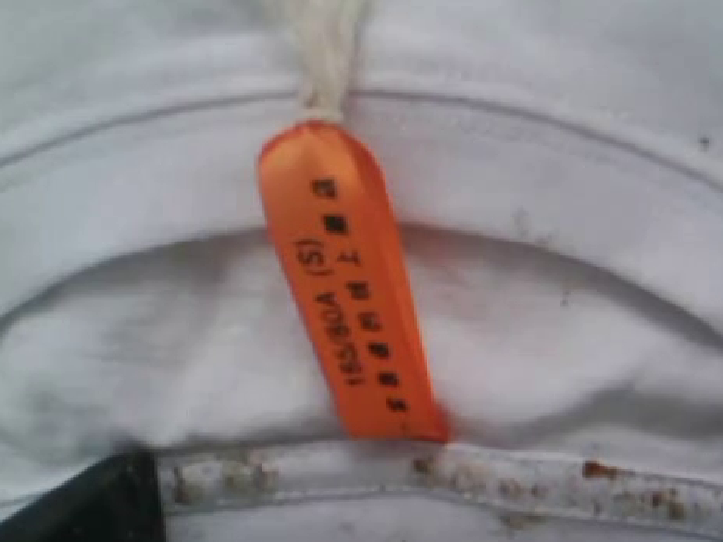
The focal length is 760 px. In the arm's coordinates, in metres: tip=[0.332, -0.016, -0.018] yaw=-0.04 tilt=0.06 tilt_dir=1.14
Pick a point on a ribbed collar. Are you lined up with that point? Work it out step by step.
Ribbed collar: at (461, 503)
Going straight down, the gripper lands at: (468, 511)
Offset right in the image ≈ -0.001 m
Offset up in the image ≈ 0.003 m
Image right, in the arm's axes = (cos(yaw), sin(yaw)) = (cos(-0.04), sin(-0.04)) = (0.999, -0.040)
Image up, in the arm's axes = (-sin(yaw), cos(yaw)) = (0.040, 0.999)
Move = offset right × image right + offset up × image up = -0.001 × (0.999, -0.040) + 0.003 × (0.040, 0.999) = (-0.001, 0.003) m
Goal = tip + move = (0.332, -0.016) + (-0.001, 0.003) = (0.331, -0.013) m
Distance to move = √((-0.001)² + 0.003²) = 0.003 m
Lined up (within 0.02 m)? 0.003 < 0.02, so yes
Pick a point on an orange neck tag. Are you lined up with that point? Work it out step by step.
Orange neck tag: at (352, 295)
Going straight down, the gripper lands at: (468, 511)
Offset right in the image ≈ -0.015 m
Offset up in the image ≈ 0.039 m
Image right, in the arm's axes = (cos(yaw), sin(yaw)) = (cos(-0.04), sin(-0.04)) = (0.999, -0.040)
Image up, in the arm's axes = (-sin(yaw), cos(yaw)) = (0.040, 0.999)
Move = offset right × image right + offset up × image up = -0.015 × (0.999, -0.040) + 0.039 × (0.040, 0.999) = (-0.013, 0.040) m
Goal = tip + move = (0.332, -0.016) + (-0.013, 0.040) = (0.319, 0.024) m
Distance to move = √((-0.013)² + 0.040²) = 0.042 m
Lined up (within 0.02 m)? 0.042 ≥ 0.02, so no
